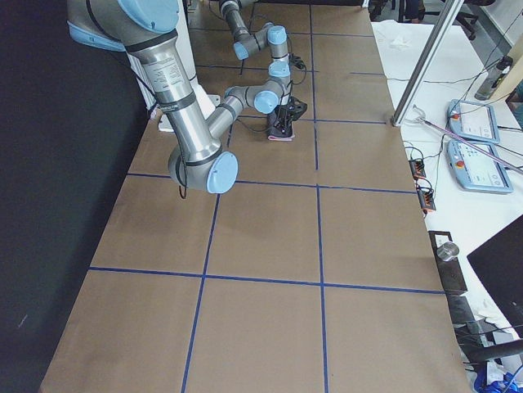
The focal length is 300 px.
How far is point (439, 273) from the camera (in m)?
1.050
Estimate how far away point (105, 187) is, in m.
1.292
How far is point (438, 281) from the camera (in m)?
1.016
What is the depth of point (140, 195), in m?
1.207
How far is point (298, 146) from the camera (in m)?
1.364
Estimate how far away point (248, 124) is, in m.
1.445
